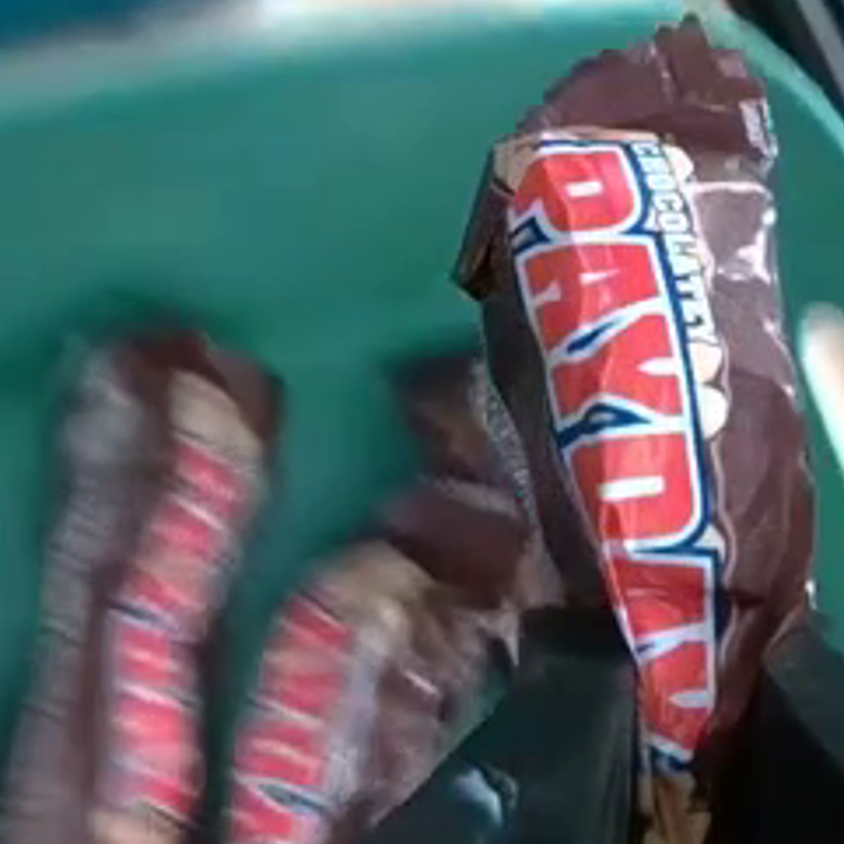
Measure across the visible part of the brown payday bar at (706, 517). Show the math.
Actual size ≈ 2.3 cm
Opposite edges: (546, 536), (810, 506)
Size in the image = sqrt((810 - 546)^2 + (536 - 506)^2) = 266 px
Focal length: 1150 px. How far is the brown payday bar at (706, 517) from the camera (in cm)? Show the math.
Depth = focal length * actual size / size in the image = 1150 * 2.3 / 266 = 9.9 cm
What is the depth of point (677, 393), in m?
0.097
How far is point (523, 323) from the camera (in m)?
0.102
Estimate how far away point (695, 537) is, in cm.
9.5
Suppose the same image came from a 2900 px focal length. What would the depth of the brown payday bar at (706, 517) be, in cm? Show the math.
Depth = focal length * actual size / size in the image = 2900 * 2.3 / 266 = 25.1 cm
